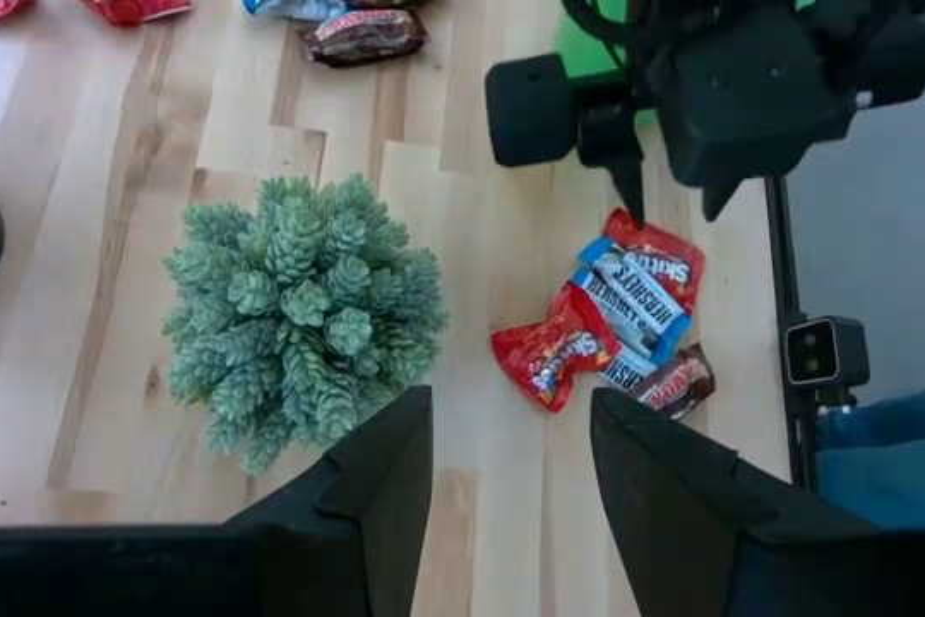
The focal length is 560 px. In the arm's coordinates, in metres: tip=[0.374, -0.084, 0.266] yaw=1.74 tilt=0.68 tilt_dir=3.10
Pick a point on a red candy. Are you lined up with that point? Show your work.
Red candy: pixel (564, 345)
Going straight down, the gripper lands at: (413, 471)
Error right in the picture ≈ 0.097 m
Error up in the picture ≈ 0.082 m
Picture right, in the arm's axes = (cos(yaw), sin(yaw)) = (cos(1.74), sin(1.74)) = (-0.168, 0.986)
Picture up, in the arm's axes = (-sin(yaw), cos(yaw)) = (-0.986, -0.168)
Move = error right × picture right + error up × picture up = 0.097 × (-0.168, 0.986) + 0.082 × (-0.986, -0.168) = (-0.097, 0.082) m
Target = tip + move = (0.374, -0.084) + (-0.097, 0.082) = (0.277, -0.002) m
Distance to move = √((-0.097)² + 0.082²) = 0.127 m
Lined up (within 0.02 m)? 0.127 ≥ 0.02, so no
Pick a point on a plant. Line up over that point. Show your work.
Plant: pixel (305, 324)
Going straight down, the gripper lands at: (413, 471)
Error right in the picture ≈ -0.059 m
Error up in the picture ≈ 0.057 m
Picture right, in the arm's axes = (cos(yaw), sin(yaw)) = (cos(1.74), sin(1.74)) = (-0.168, 0.986)
Picture up, in the arm's axes = (-sin(yaw), cos(yaw)) = (-0.986, -0.168)
Move = error right × picture right + error up × picture up = -0.059 × (-0.168, 0.986) + 0.057 × (-0.986, -0.168) = (-0.046, -0.068) m
Target = tip + move = (0.374, -0.084) + (-0.046, -0.068) = (0.328, -0.152) m
Distance to move = √((-0.046)² + (-0.068)²) = 0.082 m
Already lined up (within 0.02 m)? 0.082 ≥ 0.02, so no
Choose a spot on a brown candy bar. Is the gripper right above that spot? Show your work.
Brown candy bar: pixel (677, 386)
Going straight down, the gripper lands at: (413, 471)
Error right in the picture ≈ 0.177 m
Error up in the picture ≈ 0.056 m
Picture right, in the arm's axes = (cos(yaw), sin(yaw)) = (cos(1.74), sin(1.74)) = (-0.168, 0.986)
Picture up, in the arm's axes = (-sin(yaw), cos(yaw)) = (-0.986, -0.168)
Move = error right × picture right + error up × picture up = 0.177 × (-0.168, 0.986) + 0.056 × (-0.986, -0.168) = (-0.085, 0.165) m
Target = tip + move = (0.374, -0.084) + (-0.085, 0.165) = (0.289, 0.081) m
Distance to move = √((-0.085)² + 0.165²) = 0.186 m
Lined up (within 0.02 m)? 0.186 ≥ 0.02, so no
